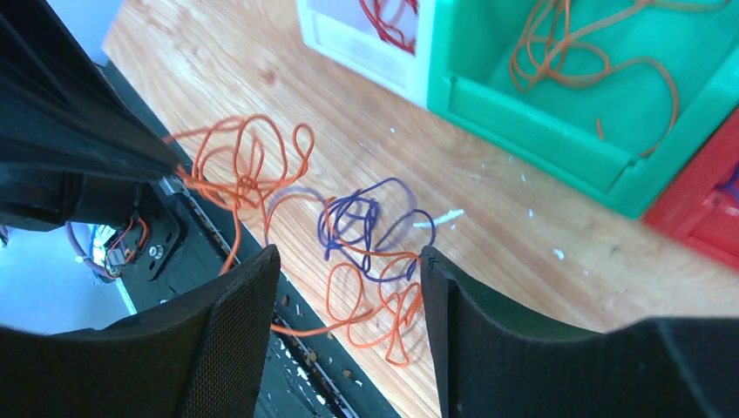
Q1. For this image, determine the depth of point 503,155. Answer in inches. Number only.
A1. 8.9

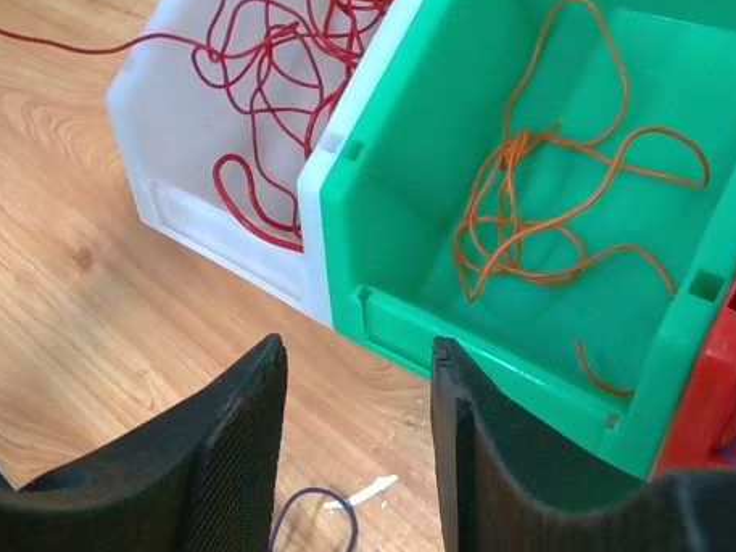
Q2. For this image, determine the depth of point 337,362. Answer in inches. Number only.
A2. 11.6

